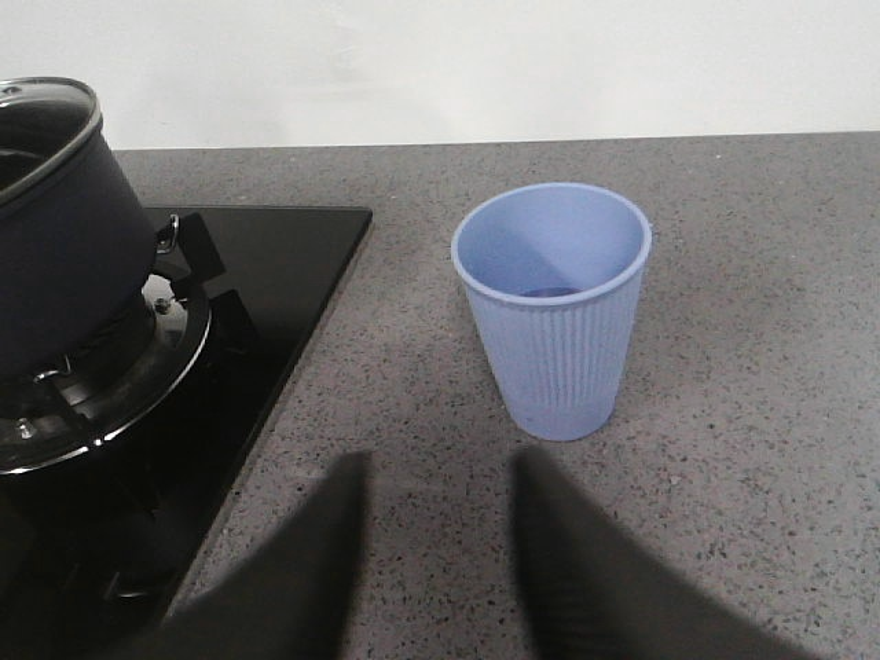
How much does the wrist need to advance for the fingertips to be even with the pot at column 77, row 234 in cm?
22.1
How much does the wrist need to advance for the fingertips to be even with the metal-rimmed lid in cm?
26.8
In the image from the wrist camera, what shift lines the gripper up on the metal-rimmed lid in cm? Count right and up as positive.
(-20.5, 4.3)
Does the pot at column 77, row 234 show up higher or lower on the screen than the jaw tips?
Higher.
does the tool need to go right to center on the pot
No.
